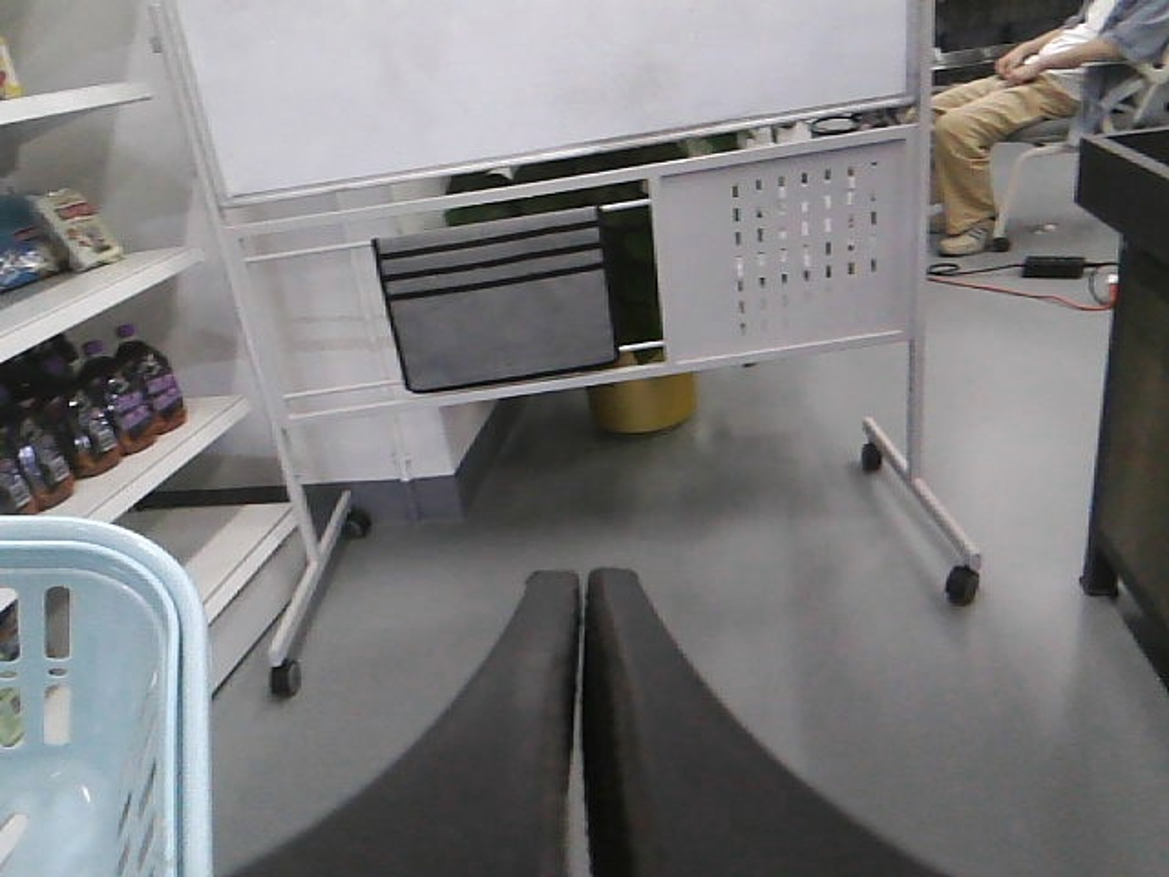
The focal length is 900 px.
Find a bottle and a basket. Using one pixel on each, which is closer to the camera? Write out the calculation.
Bottle: at (139, 360), depth ≈ 162.1 cm
Basket: at (103, 625), depth ≈ 32.1 cm
Depths: 32.1 < 162.1
Answer: basket
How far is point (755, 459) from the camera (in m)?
1.91
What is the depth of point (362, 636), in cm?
172.0
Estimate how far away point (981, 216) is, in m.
3.36
